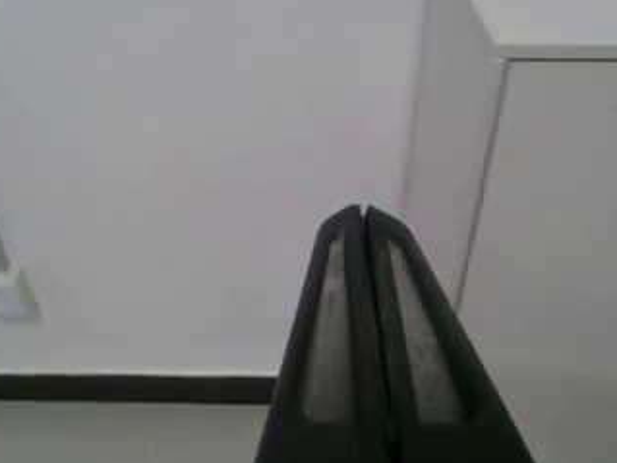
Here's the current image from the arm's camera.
**Question:** I'm trying to figure out if the spot at (554,231) or the spot at (151,357) is closer to the camera. Which? Use a full sentence.
**Answer:** Between the spot at (151,357) and the spot at (554,231), the nearer to the camera turns out to be the spot at (554,231).

**Question:** Between the spot at (115,370) and the spot at (490,134), what's closest to the camera? Use a full sentence.
**Answer:** Looking at the spot at (115,370) and the spot at (490,134), the camera sits closer to the spot at (490,134).

**Question:** Say which is nearer to the lens: the spot at (269,318) or the spot at (587,229). Use a full sentence.
**Answer:** Checking the spot at (269,318) against the spot at (587,229), the one with less depth is the spot at (587,229).

**Question:** What's the z-distance of the spot at (70,295) from the camera? Use a full sentence.
**Answer:** Looking through the camera, the spot at (70,295) is about 0.875 metres away.

**Question:** How far is the spot at (115,370) located from the spot at (587,229)? Use a full sentence.
**Answer:** The spot at (115,370) and the spot at (587,229) are 0.756 metres apart.

